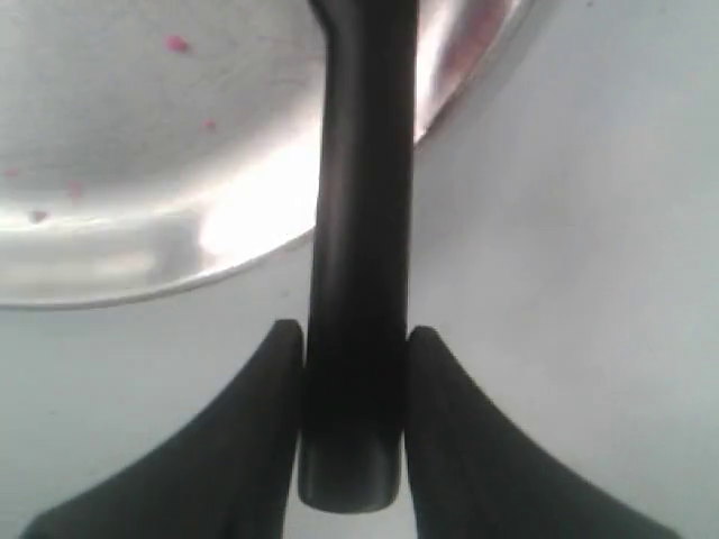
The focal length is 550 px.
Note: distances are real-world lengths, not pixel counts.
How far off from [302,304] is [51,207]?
3.05 inches

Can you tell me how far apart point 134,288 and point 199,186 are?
0.121ft

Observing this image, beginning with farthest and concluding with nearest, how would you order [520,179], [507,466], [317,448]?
[520,179] → [317,448] → [507,466]

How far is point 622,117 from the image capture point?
5.82 inches

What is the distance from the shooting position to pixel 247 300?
0.17 m

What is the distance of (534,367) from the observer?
7.12 inches

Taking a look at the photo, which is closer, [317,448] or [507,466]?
[507,466]

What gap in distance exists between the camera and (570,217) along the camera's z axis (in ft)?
0.52

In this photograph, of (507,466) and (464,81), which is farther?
(464,81)

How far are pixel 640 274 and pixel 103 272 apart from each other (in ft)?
0.52

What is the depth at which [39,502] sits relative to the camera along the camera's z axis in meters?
0.20

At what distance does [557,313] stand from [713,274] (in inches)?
1.83

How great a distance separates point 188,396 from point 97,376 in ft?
0.10

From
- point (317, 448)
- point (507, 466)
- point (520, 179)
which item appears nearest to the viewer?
point (507, 466)

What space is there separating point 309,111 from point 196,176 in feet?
0.12

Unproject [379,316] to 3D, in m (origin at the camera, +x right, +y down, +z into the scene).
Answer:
(0.004, 0.014, 0.111)

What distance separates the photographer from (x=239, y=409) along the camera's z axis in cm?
8.6

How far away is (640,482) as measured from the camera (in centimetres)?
20.5

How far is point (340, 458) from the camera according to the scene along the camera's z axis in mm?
110

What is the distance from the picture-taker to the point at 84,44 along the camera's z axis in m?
0.14

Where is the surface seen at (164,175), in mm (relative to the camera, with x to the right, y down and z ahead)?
(-54, -19, 156)

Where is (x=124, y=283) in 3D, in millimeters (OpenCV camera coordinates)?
(-69, 12, 164)
